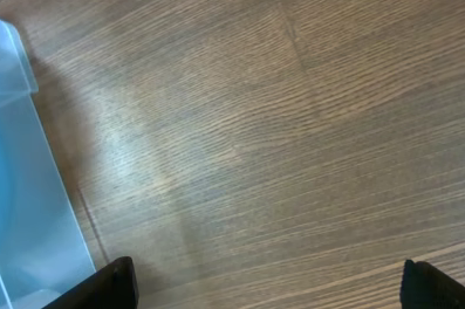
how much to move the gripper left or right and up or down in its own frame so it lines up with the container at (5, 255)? Left 0.182 m / down 0.104 m
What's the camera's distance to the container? Approximately 0.249 m
